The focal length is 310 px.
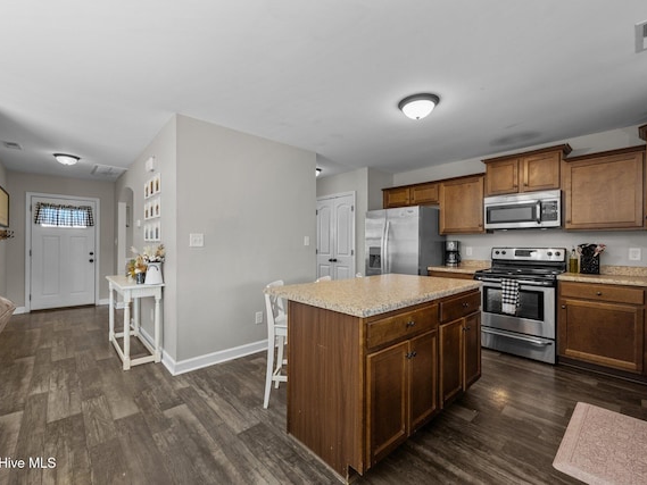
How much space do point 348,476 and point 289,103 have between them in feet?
8.73

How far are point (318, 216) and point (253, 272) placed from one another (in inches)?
98.4

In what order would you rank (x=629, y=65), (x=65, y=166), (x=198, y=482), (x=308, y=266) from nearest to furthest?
1. (x=198, y=482)
2. (x=629, y=65)
3. (x=308, y=266)
4. (x=65, y=166)

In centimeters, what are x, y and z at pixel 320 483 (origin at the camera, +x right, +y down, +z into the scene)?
(-2, 121, 156)

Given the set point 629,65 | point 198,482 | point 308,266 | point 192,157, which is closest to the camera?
point 198,482

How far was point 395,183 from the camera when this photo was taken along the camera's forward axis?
5.41 meters

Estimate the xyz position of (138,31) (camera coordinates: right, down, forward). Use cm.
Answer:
(-106, -121, 177)

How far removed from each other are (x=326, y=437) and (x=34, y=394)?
240 cm

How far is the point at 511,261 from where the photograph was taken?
3.94 metres

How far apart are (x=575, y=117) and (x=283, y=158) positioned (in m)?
2.97

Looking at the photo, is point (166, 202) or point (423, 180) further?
point (423, 180)

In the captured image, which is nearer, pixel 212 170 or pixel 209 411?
pixel 209 411

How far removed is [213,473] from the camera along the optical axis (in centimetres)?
163

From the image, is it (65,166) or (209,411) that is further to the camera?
(65,166)

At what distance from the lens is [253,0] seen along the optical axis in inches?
61.2

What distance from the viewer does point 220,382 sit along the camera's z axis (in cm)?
268

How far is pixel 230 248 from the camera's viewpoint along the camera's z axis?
326 centimetres

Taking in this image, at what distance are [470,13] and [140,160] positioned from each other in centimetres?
413

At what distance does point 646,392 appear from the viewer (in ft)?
8.53

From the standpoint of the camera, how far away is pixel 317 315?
1706mm

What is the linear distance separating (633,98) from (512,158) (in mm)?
1121

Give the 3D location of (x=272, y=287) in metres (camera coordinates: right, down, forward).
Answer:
(-0.36, 0.31, 2.15)

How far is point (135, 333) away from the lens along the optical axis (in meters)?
3.93
